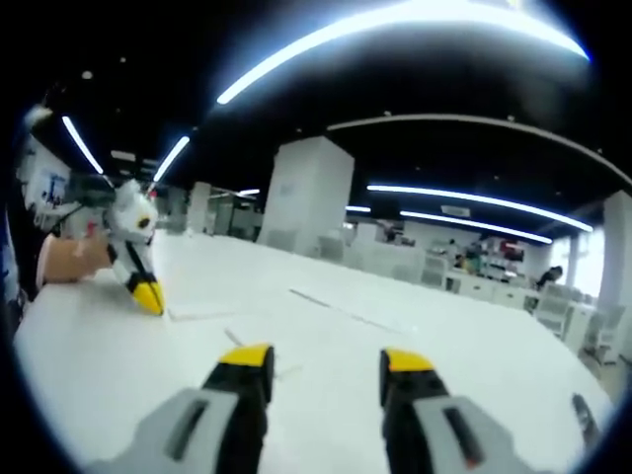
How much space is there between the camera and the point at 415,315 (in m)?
0.39

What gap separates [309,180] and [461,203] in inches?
137.30

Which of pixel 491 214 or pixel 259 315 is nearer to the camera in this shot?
pixel 259 315

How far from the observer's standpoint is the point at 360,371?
0.621ft

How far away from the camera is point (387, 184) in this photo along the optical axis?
429.6cm

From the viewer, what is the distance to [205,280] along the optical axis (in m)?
0.39

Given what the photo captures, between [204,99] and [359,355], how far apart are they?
11.828ft

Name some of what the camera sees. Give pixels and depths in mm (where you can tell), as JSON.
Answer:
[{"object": "white pillar", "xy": [308, 193], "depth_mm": 3045}, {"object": "table", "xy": [474, 395]}]

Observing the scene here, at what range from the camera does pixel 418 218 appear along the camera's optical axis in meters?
4.45

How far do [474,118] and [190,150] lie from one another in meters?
5.27

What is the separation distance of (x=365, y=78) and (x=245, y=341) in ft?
8.77

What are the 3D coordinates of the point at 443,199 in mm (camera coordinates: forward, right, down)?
(4087, 2780, -1147)

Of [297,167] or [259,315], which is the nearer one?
[259,315]

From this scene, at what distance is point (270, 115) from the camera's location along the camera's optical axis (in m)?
2.66

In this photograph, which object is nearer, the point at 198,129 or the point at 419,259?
the point at 419,259

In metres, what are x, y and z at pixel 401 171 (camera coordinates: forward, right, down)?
(3.927, 1.657, -1.654)

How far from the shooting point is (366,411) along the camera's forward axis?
0.427 feet

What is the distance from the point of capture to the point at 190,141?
3.25m
